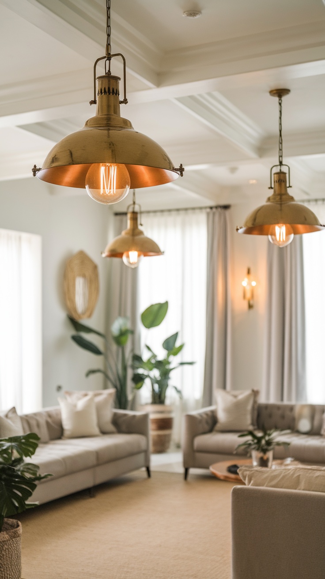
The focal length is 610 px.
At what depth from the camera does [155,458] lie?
738cm

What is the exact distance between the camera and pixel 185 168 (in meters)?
5.96

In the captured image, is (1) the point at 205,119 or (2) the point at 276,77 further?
(1) the point at 205,119

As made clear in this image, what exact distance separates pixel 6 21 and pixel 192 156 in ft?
8.74

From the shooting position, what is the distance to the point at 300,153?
5.48 meters

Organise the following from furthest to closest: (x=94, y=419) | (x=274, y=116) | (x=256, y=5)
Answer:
(x=94, y=419) → (x=274, y=116) → (x=256, y=5)

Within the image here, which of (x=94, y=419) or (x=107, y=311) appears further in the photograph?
(x=107, y=311)

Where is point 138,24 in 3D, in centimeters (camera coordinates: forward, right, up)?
(347, -14, 150)

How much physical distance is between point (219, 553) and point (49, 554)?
3.66ft

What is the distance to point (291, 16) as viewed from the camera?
3332 millimetres

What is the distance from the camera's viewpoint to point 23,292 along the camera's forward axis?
7020 millimetres

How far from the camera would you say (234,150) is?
5.65m

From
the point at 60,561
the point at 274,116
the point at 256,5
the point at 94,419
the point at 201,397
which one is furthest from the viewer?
the point at 201,397

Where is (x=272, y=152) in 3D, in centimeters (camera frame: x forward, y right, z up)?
(568, 102, 126)

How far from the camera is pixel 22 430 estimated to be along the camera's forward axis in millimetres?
5438

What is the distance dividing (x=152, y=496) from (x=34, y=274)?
294cm

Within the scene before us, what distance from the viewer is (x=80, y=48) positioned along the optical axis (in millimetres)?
3301

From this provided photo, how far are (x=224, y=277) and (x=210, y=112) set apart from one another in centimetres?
367

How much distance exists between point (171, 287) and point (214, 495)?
343cm

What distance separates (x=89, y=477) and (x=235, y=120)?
332 cm

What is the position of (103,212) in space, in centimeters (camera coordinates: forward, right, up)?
(855, -82, 107)

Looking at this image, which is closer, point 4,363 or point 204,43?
point 204,43

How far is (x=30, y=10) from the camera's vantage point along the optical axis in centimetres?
290
